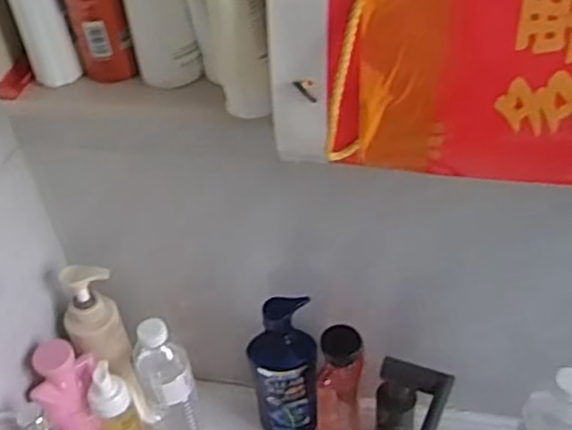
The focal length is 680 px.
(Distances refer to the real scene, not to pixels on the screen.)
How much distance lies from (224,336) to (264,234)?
0.590 feet

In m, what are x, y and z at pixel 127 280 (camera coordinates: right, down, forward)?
(-0.206, 0.085, 0.869)

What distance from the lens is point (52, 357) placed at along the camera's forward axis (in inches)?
28.37

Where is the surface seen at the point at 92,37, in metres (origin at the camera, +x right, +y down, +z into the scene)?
(-0.152, -0.138, 0.538)

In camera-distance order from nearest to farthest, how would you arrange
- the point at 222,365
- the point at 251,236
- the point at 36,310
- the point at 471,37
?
1. the point at 471,37
2. the point at 36,310
3. the point at 251,236
4. the point at 222,365

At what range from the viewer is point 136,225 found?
821 millimetres

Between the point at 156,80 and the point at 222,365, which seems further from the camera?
the point at 222,365

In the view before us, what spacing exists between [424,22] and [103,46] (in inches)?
10.08

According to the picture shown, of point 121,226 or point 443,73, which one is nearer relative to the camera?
point 443,73

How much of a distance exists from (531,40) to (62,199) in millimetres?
534

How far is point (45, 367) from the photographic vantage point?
28.25 inches

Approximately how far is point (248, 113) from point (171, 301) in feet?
1.428

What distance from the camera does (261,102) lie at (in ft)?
1.638

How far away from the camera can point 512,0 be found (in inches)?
15.82

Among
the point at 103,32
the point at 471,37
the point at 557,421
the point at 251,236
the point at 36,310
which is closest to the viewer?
the point at 471,37

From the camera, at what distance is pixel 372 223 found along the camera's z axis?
836 millimetres

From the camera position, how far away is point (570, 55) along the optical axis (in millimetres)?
418

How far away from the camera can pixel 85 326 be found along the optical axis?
0.776 m

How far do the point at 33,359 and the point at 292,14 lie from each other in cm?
48.8

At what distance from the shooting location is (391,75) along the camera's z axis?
0.448 meters

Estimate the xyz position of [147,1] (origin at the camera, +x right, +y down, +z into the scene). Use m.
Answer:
(-0.102, -0.156, 0.509)

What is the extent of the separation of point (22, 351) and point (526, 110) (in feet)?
1.845

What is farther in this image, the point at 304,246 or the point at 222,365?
the point at 222,365
